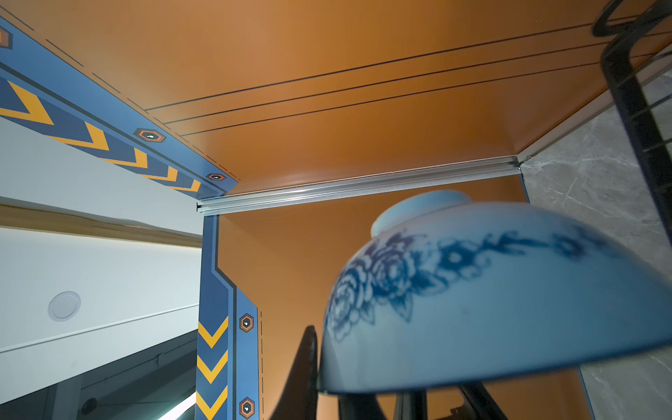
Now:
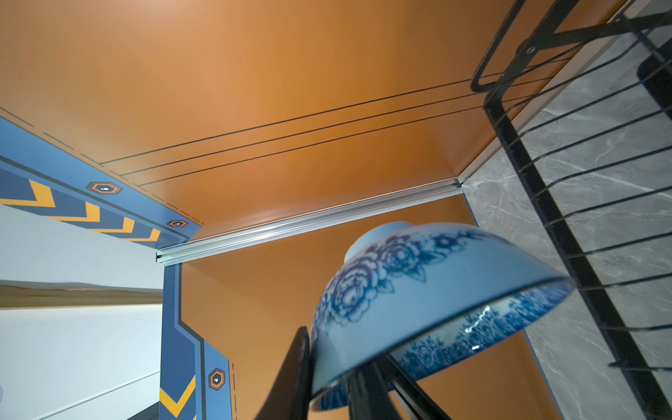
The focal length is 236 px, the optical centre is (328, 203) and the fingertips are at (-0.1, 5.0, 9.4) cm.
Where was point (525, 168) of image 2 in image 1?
[651, 148]
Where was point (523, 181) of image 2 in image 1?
[645, 164]
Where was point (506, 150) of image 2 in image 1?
[626, 122]
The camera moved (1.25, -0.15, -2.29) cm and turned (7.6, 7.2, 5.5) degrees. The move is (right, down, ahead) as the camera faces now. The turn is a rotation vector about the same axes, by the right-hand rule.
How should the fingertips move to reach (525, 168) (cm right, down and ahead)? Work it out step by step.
Same point in image 1: (651, 148)
Lens distortion: small
Without the rotation = (651, 148) rotated by (-7.6, -7.2, -5.5) degrees = (567, 161)
Shift in x = 567 - 525 = 42 px
Pixels from centre = 567 - 328 = 239 px
Depth = (focal length * move right - pixels from centre * move ahead) / shift = (236 * 1.25 - 239 * (-2.29)) / 42 = (295 - (-547.31)) / 42 = 842.31 / 42 = 20.1 cm
Right of the camera: about 16.9 cm
Down from the camera: about -2.8 cm
From the fingertips = (right, down, depth) - fingertips = (16.9, -2.8, 20.1) - (-0.1, 5.0, 9.4) = (17.0, -7.8, 10.7) cm
Between the fingers? no
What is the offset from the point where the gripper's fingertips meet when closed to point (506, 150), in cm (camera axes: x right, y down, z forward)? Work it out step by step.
Same point in image 1: (626, 122)
Lens distortion: small
Without the rotation = (626, 122) rotated by (-7.6, -7.2, -5.5) degrees = (544, 141)
Shift in x = 544 - 506 = 38 px
Pixels from centre = 544 - 328 = 216 px
Depth = (focal length * move right - pixels from centre * move ahead) / shift = (236 * 1.25 - 216 * (-2.29)) / 38 = (295 - (-494.64)) / 38 = 789.64 / 38 = 20.8 cm
Right of the camera: about 15.8 cm
Down from the camera: about -4.4 cm
From the fingertips = (right, down, depth) - fingertips = (15.8, -4.4, 20.8) - (-0.1, 5.0, 9.4) = (15.9, -9.4, 11.4) cm
Between the fingers? no
